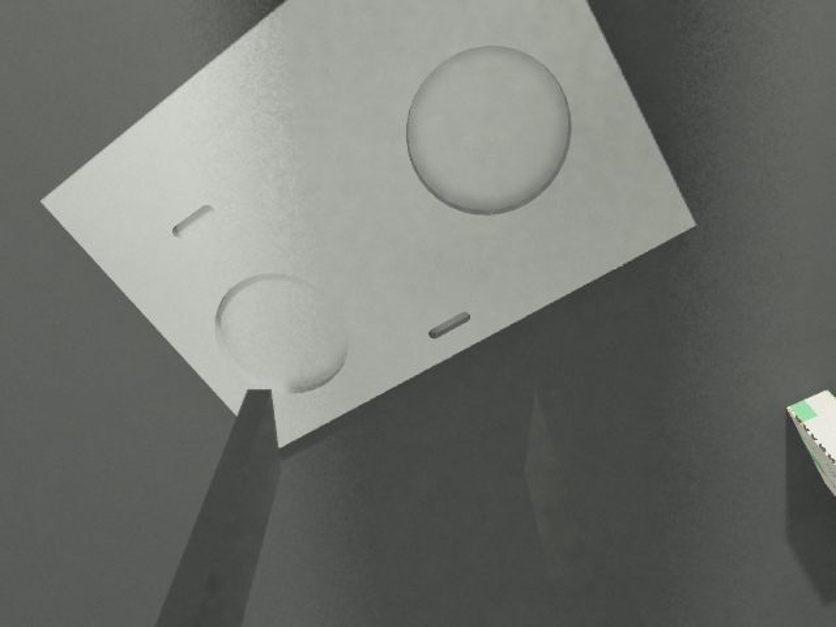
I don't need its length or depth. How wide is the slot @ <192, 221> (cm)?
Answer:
0.5
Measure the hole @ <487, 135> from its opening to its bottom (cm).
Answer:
0.6
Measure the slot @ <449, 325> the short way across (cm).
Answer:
0.4
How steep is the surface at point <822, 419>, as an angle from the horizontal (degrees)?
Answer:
90
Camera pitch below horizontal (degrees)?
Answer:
64
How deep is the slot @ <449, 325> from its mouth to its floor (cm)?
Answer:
0.4
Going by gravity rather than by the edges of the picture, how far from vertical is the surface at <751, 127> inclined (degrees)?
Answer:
90
